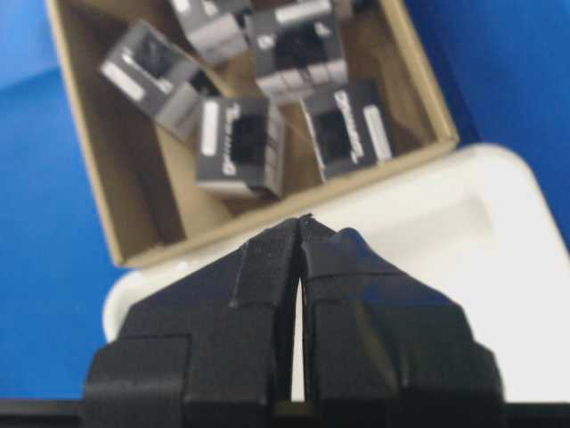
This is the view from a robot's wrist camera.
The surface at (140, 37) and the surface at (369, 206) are 19.6 cm apart.
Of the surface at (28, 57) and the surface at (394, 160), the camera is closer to the surface at (394, 160).
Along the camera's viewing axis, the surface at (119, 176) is 40.5 cm out.
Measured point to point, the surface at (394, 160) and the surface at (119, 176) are 19.0 cm apart.
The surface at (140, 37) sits 40.1 cm from the camera.
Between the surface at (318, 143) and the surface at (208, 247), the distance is 9.9 cm.
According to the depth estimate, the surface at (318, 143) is 36.9 cm from the camera.
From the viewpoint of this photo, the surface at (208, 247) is 38.4 cm away.
